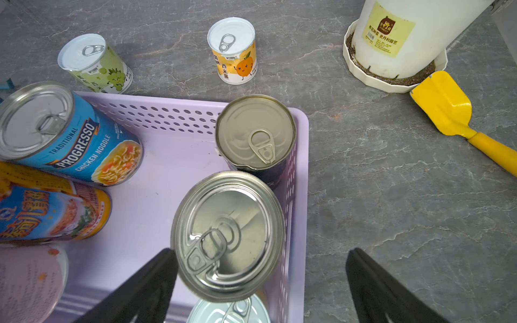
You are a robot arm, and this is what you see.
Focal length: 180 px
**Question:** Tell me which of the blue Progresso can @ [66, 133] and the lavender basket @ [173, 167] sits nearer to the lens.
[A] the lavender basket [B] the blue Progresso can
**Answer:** B

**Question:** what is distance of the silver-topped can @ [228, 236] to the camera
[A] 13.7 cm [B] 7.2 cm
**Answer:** A

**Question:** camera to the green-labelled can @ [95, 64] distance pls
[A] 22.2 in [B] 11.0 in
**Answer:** B

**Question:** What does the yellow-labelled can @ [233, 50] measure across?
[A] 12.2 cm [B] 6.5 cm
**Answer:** B

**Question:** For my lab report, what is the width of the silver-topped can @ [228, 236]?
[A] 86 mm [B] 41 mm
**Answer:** A

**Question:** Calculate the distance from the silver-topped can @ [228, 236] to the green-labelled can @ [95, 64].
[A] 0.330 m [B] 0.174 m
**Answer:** A

